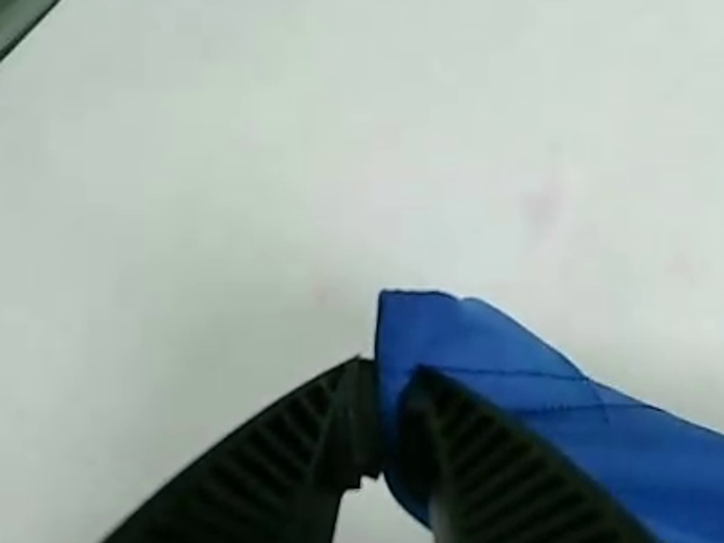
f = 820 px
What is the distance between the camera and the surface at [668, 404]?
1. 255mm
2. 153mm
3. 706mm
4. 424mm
1.
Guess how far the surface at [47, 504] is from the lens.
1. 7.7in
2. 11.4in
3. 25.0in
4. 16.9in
2.
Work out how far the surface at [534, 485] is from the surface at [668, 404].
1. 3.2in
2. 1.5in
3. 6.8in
3.
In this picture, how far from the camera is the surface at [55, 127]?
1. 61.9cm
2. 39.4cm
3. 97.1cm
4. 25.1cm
2.
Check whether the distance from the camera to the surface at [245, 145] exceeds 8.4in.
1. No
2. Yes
2.
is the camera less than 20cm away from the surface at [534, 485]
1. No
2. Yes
2.
